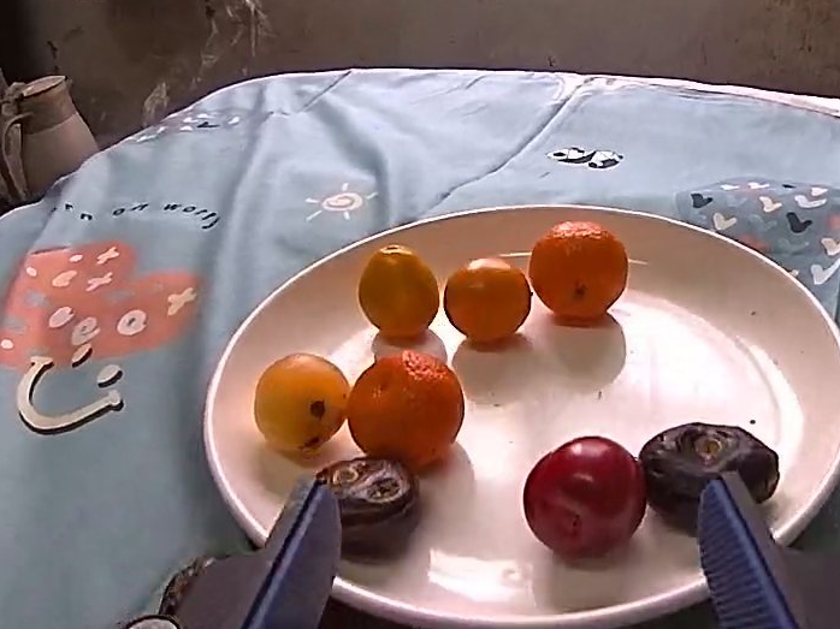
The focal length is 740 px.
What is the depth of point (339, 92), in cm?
67.6
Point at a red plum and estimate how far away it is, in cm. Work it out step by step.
Position in the image: (583, 496)
Endpoints: (542, 543), (632, 453)
Size in the image = sqrt((632 - 542)^2 + (543 - 453)^2) = 127 px
Real size: about 3.9 cm
Distance = focal length * real size / size in the image = 740 * 3.9 / 127 = 22.7 cm
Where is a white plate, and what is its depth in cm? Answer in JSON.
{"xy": [788, 346], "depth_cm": 30.3}
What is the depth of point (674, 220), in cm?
37.3
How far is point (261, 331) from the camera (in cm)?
31.7
